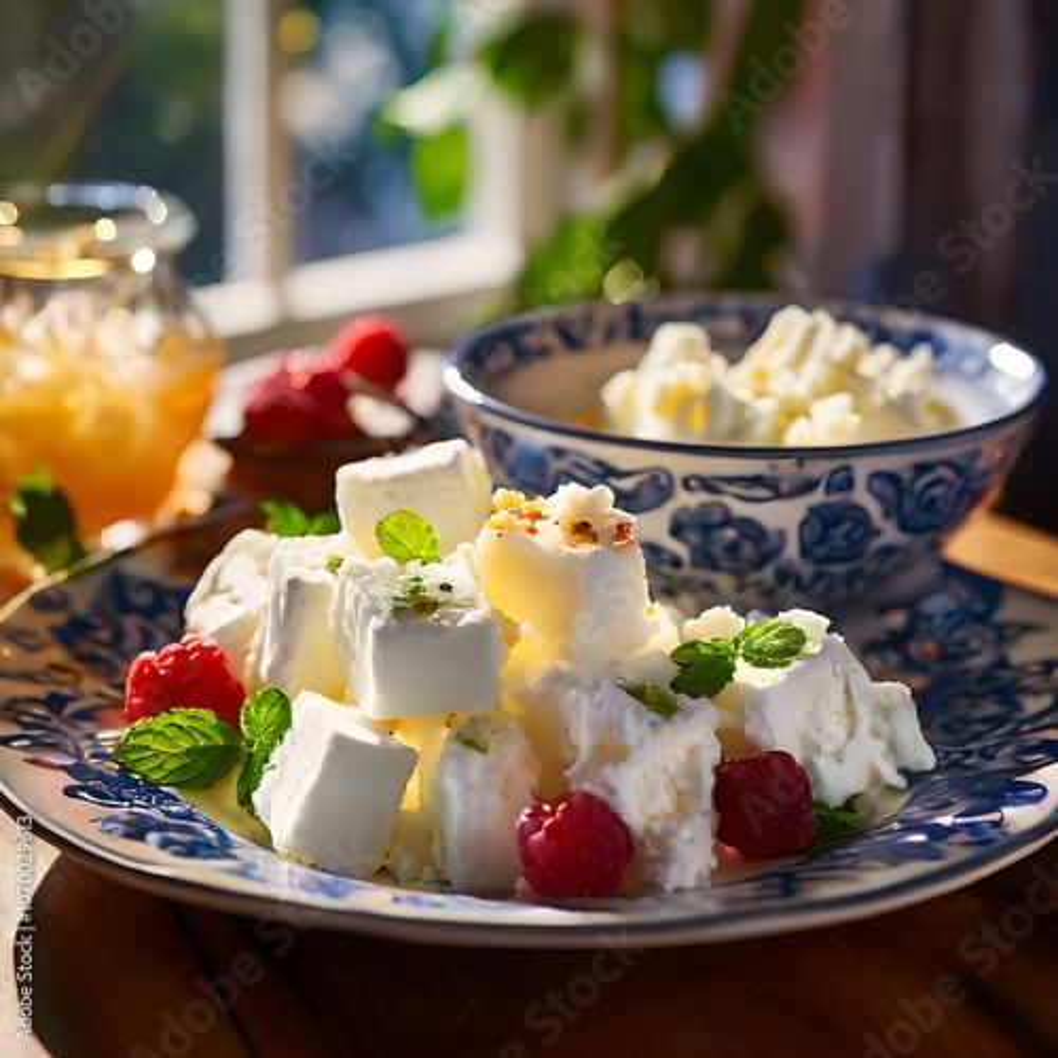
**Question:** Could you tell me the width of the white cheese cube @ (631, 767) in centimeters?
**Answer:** 3.5 cm

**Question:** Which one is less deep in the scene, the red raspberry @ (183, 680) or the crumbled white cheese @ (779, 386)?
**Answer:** the red raspberry

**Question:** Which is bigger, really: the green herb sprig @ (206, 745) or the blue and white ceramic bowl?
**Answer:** the blue and white ceramic bowl

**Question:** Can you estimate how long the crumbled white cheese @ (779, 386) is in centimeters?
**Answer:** 7.8 cm

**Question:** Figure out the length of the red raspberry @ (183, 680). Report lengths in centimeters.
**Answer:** 2.2 cm

